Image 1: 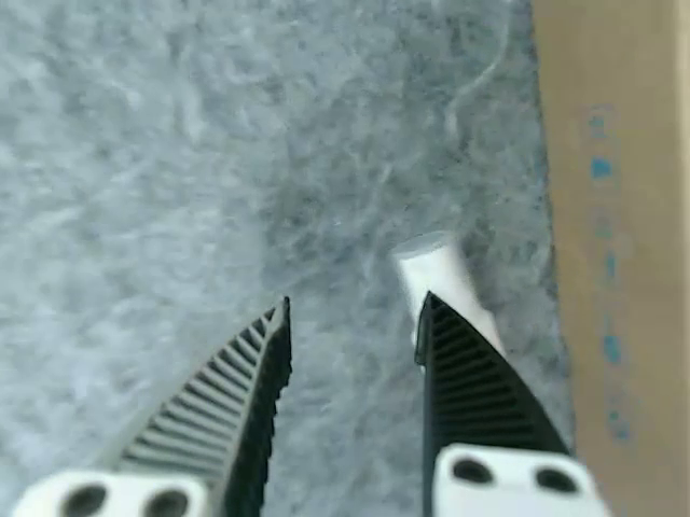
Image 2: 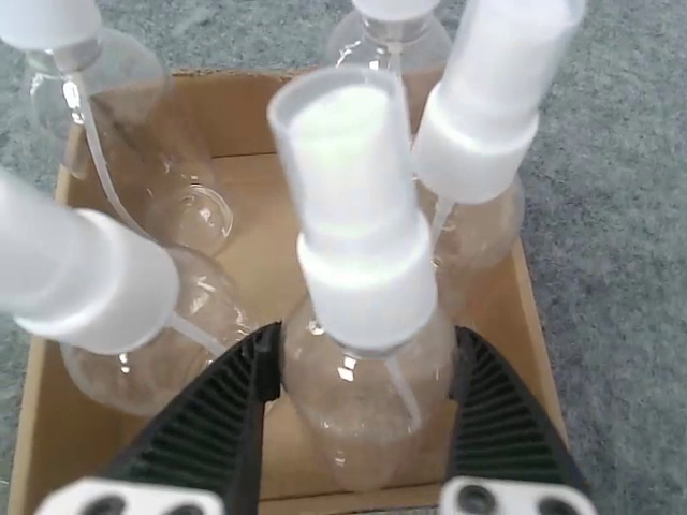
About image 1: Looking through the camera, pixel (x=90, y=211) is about 13 centimetres away.
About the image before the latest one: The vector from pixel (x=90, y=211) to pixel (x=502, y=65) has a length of 11 centimetres.
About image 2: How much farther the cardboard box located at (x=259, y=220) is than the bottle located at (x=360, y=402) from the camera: 13 centimetres.
